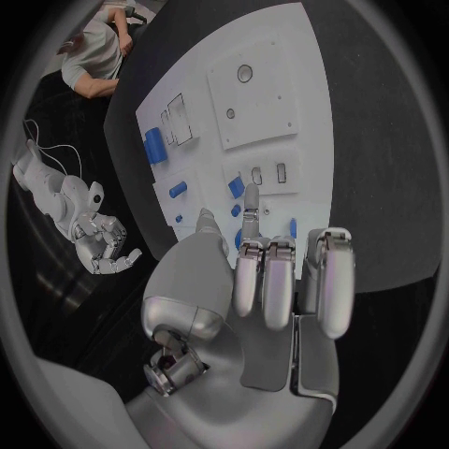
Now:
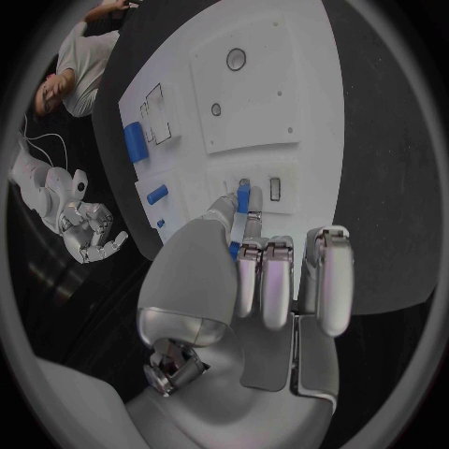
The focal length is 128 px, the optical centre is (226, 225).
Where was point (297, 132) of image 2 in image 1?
[295, 125]
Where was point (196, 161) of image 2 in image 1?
[214, 157]
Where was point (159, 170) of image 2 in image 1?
[178, 169]
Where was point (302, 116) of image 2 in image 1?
[298, 113]
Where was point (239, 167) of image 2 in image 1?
[251, 158]
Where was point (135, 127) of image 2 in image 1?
[155, 132]
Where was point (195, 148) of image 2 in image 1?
[212, 146]
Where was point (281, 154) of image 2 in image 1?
[283, 145]
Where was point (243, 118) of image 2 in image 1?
[253, 118]
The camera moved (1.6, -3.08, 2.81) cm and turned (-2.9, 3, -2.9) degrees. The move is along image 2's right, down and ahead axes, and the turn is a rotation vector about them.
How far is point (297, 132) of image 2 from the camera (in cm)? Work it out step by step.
Match in image 1: (295, 125)
Lens distortion: too large to triangulate
Depth by eye: about 10.2 cm
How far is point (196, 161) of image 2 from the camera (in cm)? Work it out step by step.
Match in image 1: (214, 157)
Lens distortion: too large to triangulate
Depth by eye: about 17.7 cm
